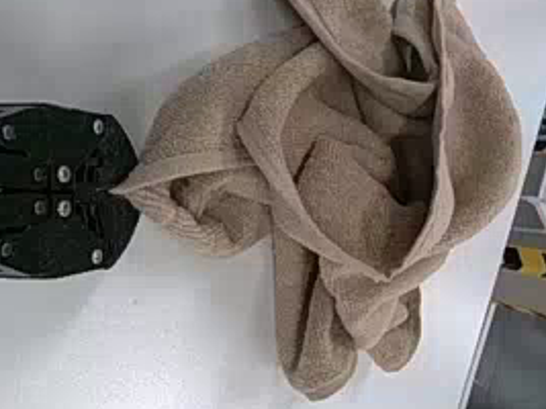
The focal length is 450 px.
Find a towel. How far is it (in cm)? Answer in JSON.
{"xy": [334, 144], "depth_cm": 24.6}
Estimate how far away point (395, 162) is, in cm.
28.1
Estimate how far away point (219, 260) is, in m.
0.248
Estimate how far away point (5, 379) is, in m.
0.176
